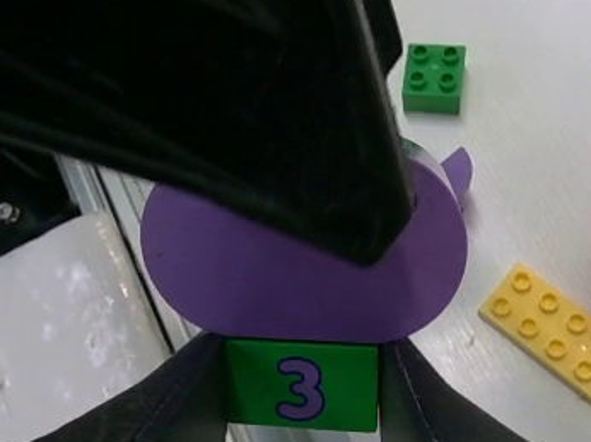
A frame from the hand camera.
Prompt: If a tool sweeps the purple rounded brick at [280, 289] leftward in the camera image, does the purple rounded brick at [280, 289] get closer to the small green brick at [431, 77]?
Response: no

Prompt: If both were the same real size, which would look bigger in the photo: the purple rounded brick at [280, 289] or the small green brick at [431, 77]?
Response: the purple rounded brick

Prompt: In image terms, which way, right or left, should the gripper shift to go from the small green brick at [431, 77] over to the purple rounded brick at [280, 289]?
Response: left

Prompt: A curtain is lowered over the photo from its top edge. Which of the purple rounded brick at [280, 289] or the small green brick at [431, 77] gets covered first?
Response: the small green brick

